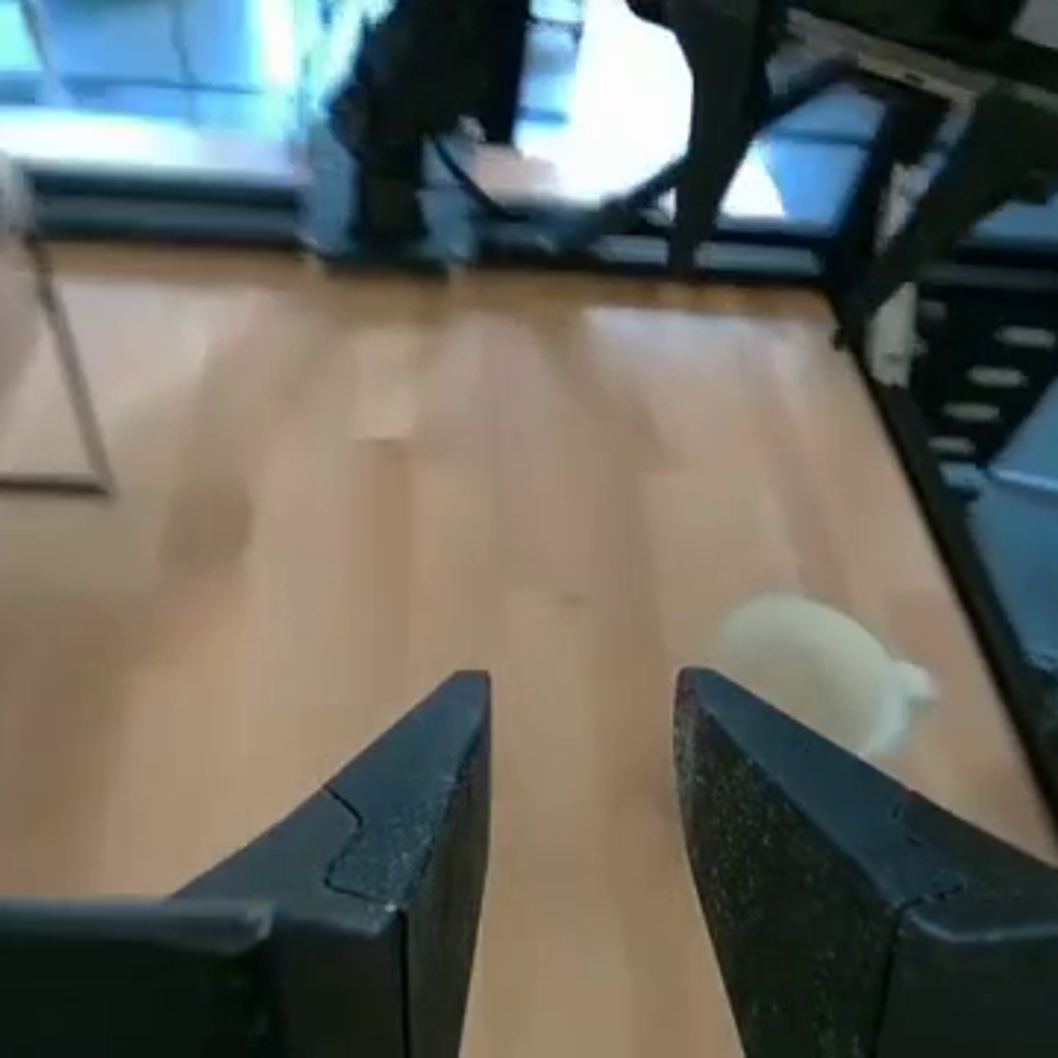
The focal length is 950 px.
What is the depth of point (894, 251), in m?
0.28
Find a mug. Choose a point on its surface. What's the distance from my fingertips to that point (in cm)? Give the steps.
Where the fingertips would meet: at (578, 705), depth ≈ 11.0 cm
Mug: at (792, 648), depth ≈ 43.4 cm
Forward = object depth - fingertip depth = 43.4 - 11.0 = 32.4 cm
Right of the fingertips ≈ 12.8 cm
Down from the fingertips ≈ 3.1 cm
Distance = sqrt(forward^2 + right^2 + down^2) = sqrt(32.4^2 + 12.8^2 + 3.1^2) = 35.0 cm
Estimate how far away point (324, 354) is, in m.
0.66
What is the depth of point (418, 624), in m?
0.53
